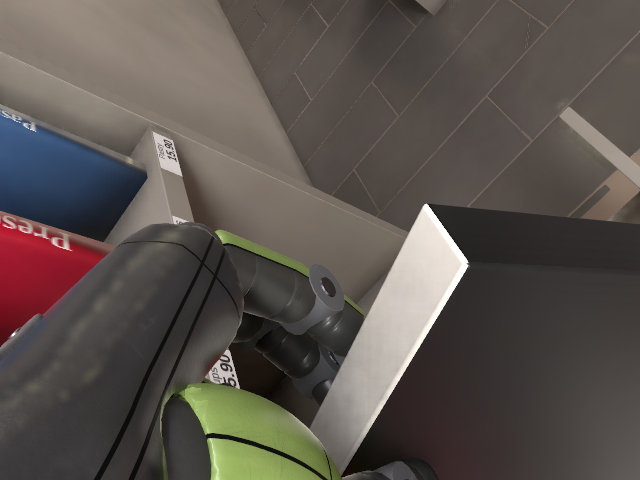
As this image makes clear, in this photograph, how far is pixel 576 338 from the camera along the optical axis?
0.16 meters

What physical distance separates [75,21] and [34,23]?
0.18 metres

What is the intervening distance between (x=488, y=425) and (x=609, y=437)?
0.07 meters

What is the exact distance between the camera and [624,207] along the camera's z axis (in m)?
0.88

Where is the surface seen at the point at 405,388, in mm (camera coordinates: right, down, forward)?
(21, 37, 149)

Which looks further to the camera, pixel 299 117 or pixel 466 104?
pixel 299 117

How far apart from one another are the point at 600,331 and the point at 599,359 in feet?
0.05

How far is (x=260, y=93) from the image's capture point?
226.6 centimetres

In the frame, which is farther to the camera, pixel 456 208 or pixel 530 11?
pixel 530 11

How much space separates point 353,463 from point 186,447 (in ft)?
0.28

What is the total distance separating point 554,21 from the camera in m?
1.40

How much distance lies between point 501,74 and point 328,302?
1.43 m

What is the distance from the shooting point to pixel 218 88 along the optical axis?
2.00 metres

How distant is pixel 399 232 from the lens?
81.9 cm

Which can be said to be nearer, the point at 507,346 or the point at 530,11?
the point at 507,346

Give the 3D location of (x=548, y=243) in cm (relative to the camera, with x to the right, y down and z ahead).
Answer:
(5.4, 0.1, 14.3)

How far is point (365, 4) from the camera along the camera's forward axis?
1.98 meters

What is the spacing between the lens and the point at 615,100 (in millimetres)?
1221

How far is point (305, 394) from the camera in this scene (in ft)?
0.65

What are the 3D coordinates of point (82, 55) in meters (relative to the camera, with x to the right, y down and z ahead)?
(-0.600, -0.466, 1.525)

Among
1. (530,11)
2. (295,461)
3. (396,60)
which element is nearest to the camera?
(295,461)

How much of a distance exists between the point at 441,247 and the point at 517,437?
0.293ft

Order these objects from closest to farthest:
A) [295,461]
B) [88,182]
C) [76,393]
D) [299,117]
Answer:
[76,393]
[295,461]
[88,182]
[299,117]
